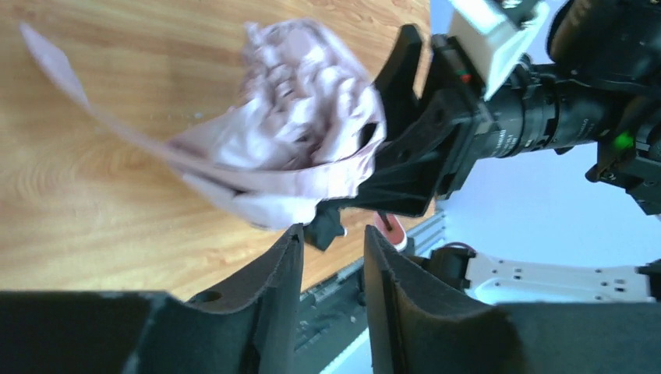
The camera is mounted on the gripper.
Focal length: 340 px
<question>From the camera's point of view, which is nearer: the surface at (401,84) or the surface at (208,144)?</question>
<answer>The surface at (208,144)</answer>
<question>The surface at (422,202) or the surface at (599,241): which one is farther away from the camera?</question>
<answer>The surface at (599,241)</answer>
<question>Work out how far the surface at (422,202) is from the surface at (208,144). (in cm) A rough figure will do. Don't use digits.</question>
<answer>Fourteen centimetres</answer>
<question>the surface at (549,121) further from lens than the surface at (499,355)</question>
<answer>Yes</answer>
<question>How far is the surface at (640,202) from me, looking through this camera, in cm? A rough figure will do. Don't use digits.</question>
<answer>Twenty-two centimetres</answer>
